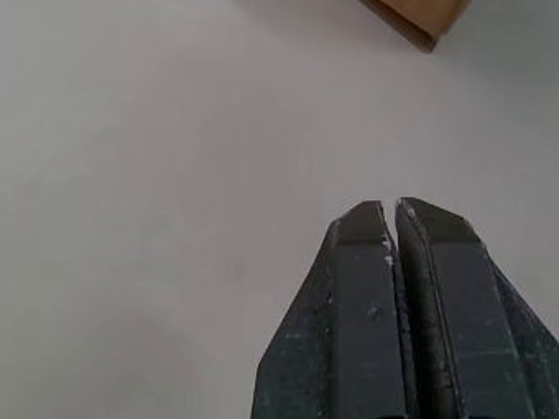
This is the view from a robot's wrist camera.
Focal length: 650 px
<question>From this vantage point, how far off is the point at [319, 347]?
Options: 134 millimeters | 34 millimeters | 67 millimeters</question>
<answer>67 millimeters</answer>
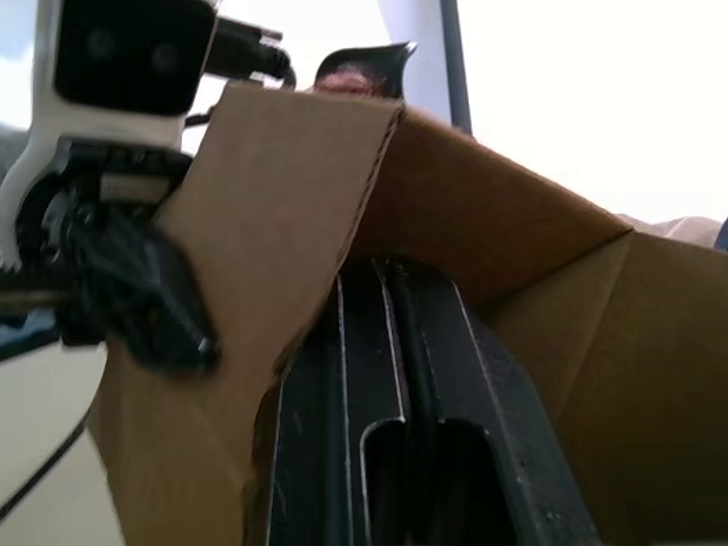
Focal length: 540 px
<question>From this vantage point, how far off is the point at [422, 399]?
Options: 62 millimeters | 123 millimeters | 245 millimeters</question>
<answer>62 millimeters</answer>
